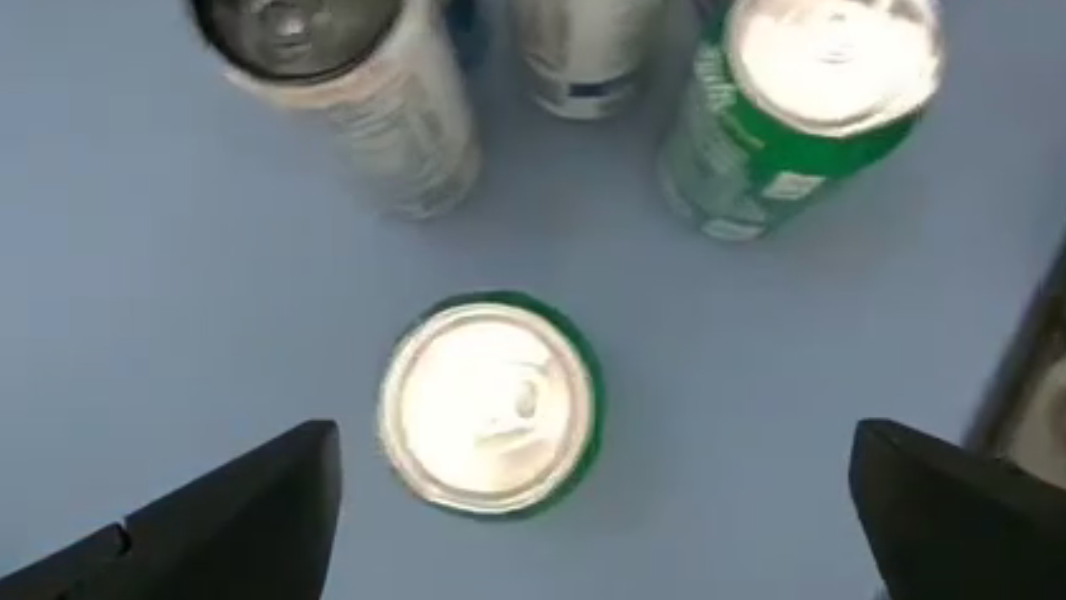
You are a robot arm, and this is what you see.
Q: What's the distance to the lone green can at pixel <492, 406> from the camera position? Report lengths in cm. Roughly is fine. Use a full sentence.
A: The estimated depth of the lone green can at pixel <492, 406> from the camera is 21 cm.
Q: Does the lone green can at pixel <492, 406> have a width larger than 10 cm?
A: no
